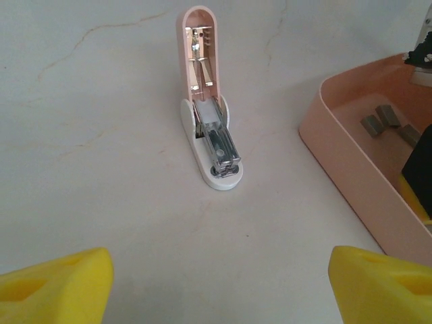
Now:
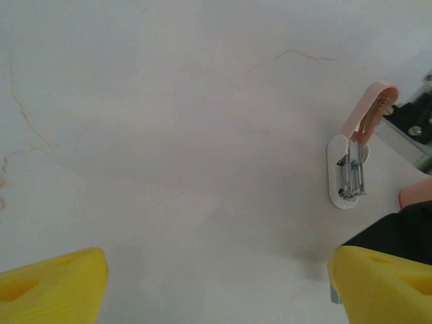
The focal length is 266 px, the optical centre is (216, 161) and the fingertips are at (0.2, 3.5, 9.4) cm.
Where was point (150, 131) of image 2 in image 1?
out of view
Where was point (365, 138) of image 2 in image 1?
[215, 90]
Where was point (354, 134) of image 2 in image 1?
[195, 93]
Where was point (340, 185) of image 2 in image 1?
[210, 162]
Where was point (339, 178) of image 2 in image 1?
[206, 153]
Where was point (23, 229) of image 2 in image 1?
out of view
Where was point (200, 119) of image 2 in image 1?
out of view
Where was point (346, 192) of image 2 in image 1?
[218, 168]
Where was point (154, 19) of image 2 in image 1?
out of view
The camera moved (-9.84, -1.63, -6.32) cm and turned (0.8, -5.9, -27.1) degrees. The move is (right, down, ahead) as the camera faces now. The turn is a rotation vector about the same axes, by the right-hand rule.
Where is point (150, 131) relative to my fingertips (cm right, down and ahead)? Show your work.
In image 1: out of view, so can't triangulate
Depth by eye: about 20.7 cm
Right of the camera = (x - centre x) * depth / focal length = (150 - 216) * 20.7 / 266 = -5.1 cm
Down from the camera = (y - centre y) * depth / focal length = (131 - 161) * 20.7 / 266 = -2.3 cm
From the fingertips = (right, down, depth) - fingertips = (-5.1, -2.3, 20.7) - (0.2, 3.5, 9.4) = (-5.3, -5.8, 11.3) cm
If I closed now, would that point be between the fingertips? no
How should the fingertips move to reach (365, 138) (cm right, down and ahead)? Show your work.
In image 1: (215, 90)
Lens distortion: small
With the camera's turn undone = (215, 90) rotated by (-0.8, 5.9, 27.1) degrees = (273, 107)
Shift in x = 273 - 365 = -92 px
Pixels from centre = 273 - 216 = 57 px
Depth = (focal length * move right - pixels from centre * move ahead) / shift = (266 * (-9.84) - 57 * (-6.32)) / (-92) = (-2617.44 - (-360.24)) / (-92) = -2257.2 / (-92) = 24.5 cm
Right of the camera = (x - centre x) * depth / focal length = (365 - 216) * 24.5 / 266 = 13.7 cm
Down from the camera = (y - centre y) * depth / focal length = (138 - 161) * 24.5 / 266 = -2.1 cm
From the fingertips = (right, down, depth) - fingertips = (13.7, -2.1, 24.5) - (0.2, 3.5, 9.4) = (13.5, -5.6, 15.1) cm
If I closed now, would that point be between the fingertips? no
